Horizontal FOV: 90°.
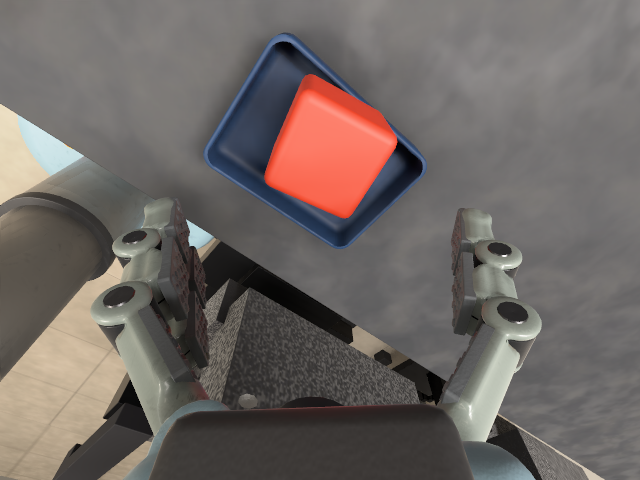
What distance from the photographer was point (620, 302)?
0.32 m

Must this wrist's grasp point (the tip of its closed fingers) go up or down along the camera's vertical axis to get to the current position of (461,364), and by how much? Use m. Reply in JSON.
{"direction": "down", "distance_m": 0.034}

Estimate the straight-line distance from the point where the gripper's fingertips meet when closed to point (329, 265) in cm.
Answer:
14.2

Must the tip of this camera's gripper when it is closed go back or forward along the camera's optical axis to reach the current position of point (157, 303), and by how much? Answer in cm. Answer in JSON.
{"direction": "back", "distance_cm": 5.3}

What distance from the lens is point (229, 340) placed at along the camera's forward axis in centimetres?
59.6

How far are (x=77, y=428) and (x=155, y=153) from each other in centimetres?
261.5

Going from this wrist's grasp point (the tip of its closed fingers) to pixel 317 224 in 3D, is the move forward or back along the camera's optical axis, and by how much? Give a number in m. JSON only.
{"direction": "forward", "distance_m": 0.097}

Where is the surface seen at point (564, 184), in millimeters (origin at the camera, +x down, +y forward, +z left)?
(-42, 240, -185)

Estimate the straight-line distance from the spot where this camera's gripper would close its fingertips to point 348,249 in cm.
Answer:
13.1

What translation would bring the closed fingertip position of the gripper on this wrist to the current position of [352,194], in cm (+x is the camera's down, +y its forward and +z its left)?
(-1.9, 1.2, -1.5)

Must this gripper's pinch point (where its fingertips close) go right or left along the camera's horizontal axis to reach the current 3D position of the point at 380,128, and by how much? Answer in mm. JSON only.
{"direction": "right", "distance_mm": 26}

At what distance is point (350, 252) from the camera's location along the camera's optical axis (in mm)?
276

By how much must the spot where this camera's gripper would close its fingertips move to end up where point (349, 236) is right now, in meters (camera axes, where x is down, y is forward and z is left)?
(0.001, 0.095, -0.021)

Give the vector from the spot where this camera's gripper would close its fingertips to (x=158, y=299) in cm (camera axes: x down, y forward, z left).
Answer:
(2.2, -5.0, 5.0)

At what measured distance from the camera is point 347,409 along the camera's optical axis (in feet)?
0.11

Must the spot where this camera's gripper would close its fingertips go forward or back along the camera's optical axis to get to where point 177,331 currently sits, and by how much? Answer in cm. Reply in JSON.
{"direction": "back", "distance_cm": 3.8}

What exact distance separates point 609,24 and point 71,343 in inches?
79.20

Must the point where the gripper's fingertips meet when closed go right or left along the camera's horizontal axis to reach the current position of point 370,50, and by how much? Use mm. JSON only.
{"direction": "right", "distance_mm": 29}

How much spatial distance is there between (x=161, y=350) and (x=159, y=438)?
2.0cm

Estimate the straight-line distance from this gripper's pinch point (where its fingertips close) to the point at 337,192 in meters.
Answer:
0.02
